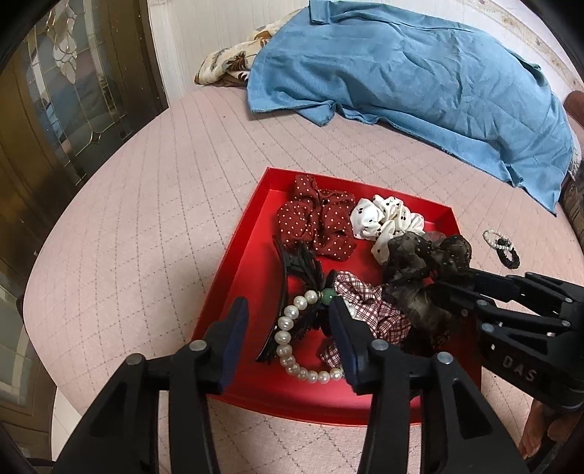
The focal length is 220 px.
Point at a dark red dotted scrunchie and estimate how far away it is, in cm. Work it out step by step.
Pixel: (315, 218)
Opposite edges: (279, 208), (350, 223)
Size in pixels = √((350 - 279)² + (223 - 208)²) = 73 px
Real size ≈ 7.0 cm
Distance from the camera = focal length × real size / size in pixels = 220 × 7.0 / 73 = 21.1 cm
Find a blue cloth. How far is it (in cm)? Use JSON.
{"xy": [442, 81], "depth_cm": 30.1}
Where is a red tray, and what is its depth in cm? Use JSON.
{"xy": [248, 272], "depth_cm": 20.3}
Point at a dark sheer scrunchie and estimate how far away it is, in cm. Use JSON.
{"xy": [420, 260], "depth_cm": 15.9}
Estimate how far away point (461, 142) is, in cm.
36.6
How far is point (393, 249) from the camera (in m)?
0.178
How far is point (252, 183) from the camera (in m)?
0.284
